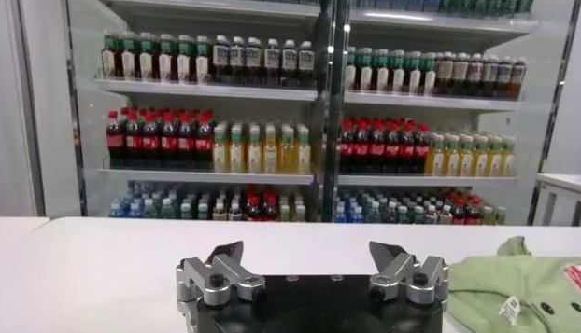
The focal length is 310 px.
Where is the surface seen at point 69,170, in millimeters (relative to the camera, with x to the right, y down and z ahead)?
(-1329, 23, 1836)

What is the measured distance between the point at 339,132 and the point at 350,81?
260 millimetres

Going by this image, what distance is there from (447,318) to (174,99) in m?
1.496

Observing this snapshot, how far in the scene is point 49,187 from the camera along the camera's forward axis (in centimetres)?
184.8

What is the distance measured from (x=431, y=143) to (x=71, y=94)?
148.1 cm

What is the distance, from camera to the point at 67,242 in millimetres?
499

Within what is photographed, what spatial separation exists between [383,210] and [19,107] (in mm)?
2067

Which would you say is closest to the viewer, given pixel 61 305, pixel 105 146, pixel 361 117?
pixel 61 305

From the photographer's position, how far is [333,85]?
47.47 inches

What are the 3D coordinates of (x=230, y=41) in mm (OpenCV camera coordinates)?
(-246, -512, 1269)

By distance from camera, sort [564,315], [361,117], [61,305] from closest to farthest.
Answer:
[564,315] → [61,305] → [361,117]

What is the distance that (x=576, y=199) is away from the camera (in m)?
1.143

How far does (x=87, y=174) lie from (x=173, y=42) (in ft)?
2.081

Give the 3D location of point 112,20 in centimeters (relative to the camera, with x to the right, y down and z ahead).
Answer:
(-78.7, -64.4, 136.3)

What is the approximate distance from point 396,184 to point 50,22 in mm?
2045

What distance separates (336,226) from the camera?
2.041ft

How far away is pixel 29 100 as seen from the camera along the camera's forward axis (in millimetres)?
1736

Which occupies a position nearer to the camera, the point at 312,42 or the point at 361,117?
the point at 312,42

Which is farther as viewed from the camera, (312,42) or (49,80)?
(49,80)

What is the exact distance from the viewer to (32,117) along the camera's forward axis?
68.78 inches

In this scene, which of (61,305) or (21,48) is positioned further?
(21,48)

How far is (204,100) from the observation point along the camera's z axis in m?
1.553

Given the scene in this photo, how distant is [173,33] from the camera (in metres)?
1.520
